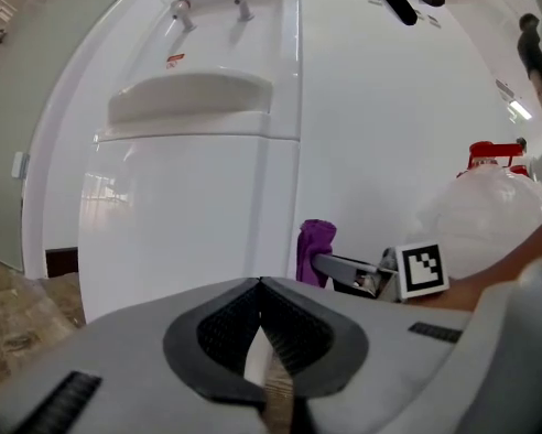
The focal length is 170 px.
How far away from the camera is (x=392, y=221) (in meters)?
0.42

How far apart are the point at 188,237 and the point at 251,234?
5.9 cm

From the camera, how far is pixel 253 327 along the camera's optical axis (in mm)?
101

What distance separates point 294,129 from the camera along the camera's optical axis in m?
0.13

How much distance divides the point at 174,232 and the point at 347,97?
56.9cm

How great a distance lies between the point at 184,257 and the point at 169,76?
0.562ft

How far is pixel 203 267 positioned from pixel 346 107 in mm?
542

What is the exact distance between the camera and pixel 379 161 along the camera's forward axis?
413 mm

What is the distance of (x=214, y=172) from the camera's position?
0.446 ft

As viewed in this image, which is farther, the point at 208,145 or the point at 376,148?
the point at 376,148

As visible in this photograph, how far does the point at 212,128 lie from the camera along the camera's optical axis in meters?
0.13

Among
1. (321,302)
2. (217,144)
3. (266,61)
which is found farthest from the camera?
(266,61)

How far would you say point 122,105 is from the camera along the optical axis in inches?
4.88

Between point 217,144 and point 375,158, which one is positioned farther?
point 375,158

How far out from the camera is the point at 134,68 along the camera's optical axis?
6.63 inches

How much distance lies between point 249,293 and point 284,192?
79 millimetres

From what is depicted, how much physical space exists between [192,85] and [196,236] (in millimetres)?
139

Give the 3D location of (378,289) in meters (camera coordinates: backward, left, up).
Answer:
(-0.200, -0.143, -0.100)

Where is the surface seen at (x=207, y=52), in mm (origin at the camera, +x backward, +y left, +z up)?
(-168, 95, 248)

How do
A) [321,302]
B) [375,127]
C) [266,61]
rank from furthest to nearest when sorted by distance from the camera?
[375,127] > [266,61] > [321,302]

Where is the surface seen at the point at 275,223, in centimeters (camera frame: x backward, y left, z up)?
(-13.4, -0.4, -0.5)

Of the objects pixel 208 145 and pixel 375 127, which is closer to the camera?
pixel 208 145

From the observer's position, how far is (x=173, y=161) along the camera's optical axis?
139 mm
